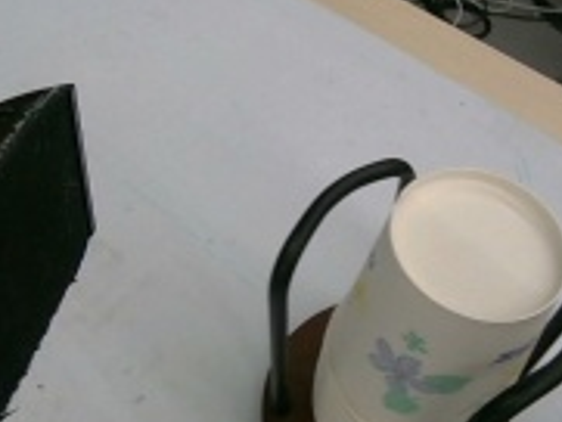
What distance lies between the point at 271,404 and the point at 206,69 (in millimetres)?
230

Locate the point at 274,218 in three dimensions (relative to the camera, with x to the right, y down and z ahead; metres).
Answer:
(-0.003, 0.004, 0.369)

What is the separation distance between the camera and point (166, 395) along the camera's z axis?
309 mm

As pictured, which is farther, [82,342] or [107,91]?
[107,91]

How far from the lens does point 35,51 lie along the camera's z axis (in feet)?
1.446

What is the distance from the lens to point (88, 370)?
0.314 metres

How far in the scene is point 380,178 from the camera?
225 millimetres

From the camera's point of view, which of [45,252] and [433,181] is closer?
[45,252]

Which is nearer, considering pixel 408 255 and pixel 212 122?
pixel 408 255

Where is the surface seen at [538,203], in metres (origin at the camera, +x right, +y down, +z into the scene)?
(0.078, -0.003, 0.203)

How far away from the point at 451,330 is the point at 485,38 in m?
1.440

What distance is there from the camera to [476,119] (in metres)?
0.421

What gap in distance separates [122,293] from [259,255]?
0.232 feet

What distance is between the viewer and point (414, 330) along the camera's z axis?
194 millimetres

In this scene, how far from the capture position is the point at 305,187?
383 millimetres

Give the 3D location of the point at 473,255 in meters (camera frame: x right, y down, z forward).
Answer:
(0.056, 0.013, 0.195)

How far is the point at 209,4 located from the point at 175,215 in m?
0.187

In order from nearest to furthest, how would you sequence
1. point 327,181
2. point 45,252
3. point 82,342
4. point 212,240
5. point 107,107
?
point 45,252
point 82,342
point 212,240
point 327,181
point 107,107

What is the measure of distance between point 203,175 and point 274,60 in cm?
10.8

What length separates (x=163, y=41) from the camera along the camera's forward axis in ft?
1.480

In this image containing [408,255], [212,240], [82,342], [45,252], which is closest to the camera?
[45,252]

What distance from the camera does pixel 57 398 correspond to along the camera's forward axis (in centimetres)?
30.6

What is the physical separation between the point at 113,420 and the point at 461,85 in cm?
29.3
